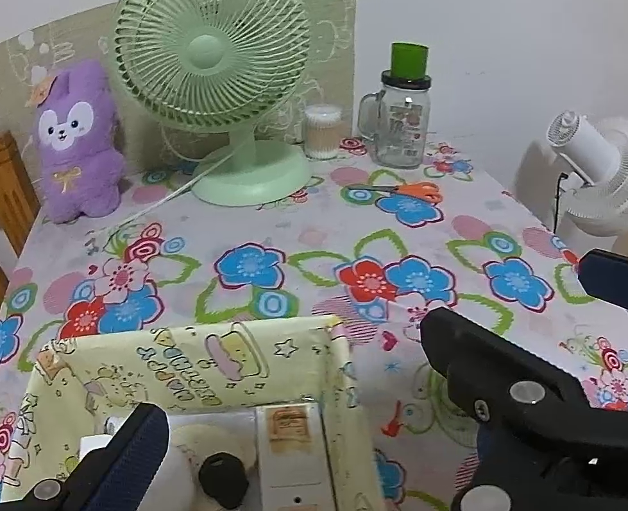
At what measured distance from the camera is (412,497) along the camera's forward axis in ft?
0.736

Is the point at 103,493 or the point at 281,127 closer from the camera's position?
the point at 103,493

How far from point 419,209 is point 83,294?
41.5 centimetres

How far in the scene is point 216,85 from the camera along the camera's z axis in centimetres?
36.3

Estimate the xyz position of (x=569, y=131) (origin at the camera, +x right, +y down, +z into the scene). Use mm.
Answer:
(493, -257, 629)

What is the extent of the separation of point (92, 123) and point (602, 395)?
662 mm

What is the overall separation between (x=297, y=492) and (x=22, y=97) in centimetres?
63.4

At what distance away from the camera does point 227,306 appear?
14.30 inches

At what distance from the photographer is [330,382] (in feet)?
0.727

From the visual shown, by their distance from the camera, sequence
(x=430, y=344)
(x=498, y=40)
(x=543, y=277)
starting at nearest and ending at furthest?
(x=430, y=344)
(x=543, y=277)
(x=498, y=40)

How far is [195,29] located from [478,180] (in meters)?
0.443

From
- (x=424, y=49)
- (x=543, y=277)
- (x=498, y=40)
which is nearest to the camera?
(x=543, y=277)

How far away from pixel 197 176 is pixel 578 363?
525 millimetres

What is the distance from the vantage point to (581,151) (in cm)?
62.9

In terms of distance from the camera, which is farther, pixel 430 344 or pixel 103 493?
pixel 430 344

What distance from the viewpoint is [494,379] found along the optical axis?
0.239ft

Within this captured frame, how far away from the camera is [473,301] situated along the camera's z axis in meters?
0.367

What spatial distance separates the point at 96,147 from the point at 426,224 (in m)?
0.443

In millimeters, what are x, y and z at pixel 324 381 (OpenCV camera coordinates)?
(7, 78, 236)

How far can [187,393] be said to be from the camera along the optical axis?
243 mm

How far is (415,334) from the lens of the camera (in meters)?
0.335

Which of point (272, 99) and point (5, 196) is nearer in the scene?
point (272, 99)

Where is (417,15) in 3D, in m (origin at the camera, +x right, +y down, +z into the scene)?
(0.171, -0.413, 0.568)
